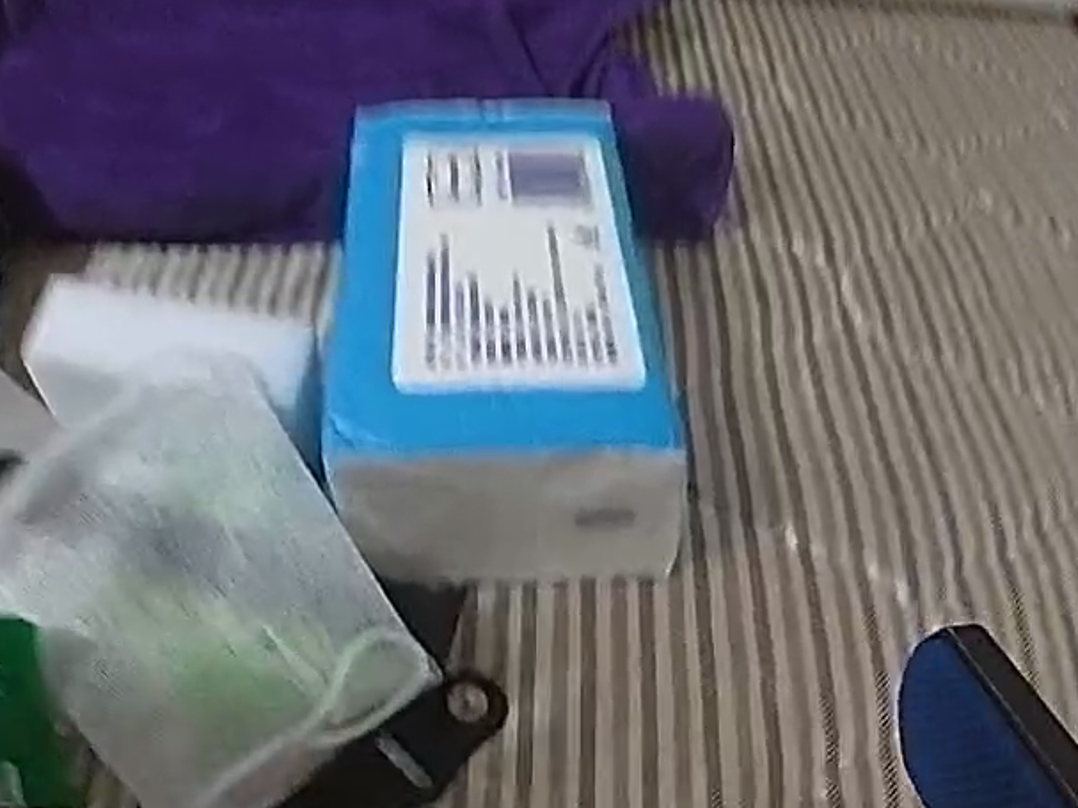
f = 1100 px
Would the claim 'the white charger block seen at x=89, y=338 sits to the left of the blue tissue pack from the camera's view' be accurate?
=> yes
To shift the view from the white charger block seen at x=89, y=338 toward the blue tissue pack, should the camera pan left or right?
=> right
